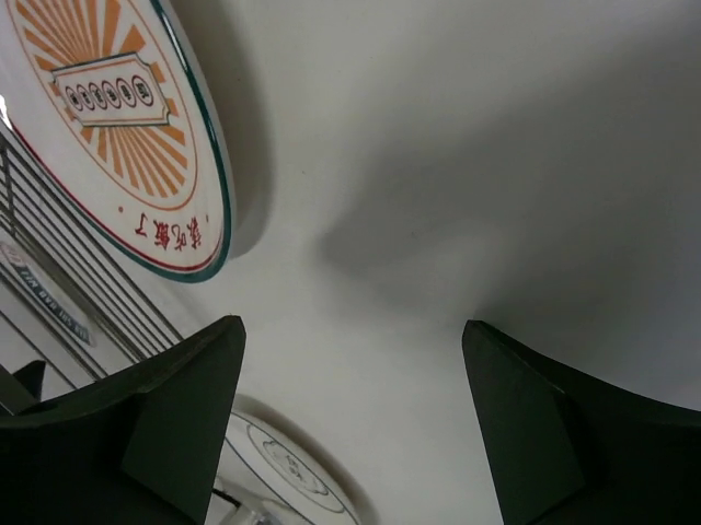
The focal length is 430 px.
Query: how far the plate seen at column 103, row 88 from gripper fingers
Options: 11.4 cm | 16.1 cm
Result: 16.1 cm
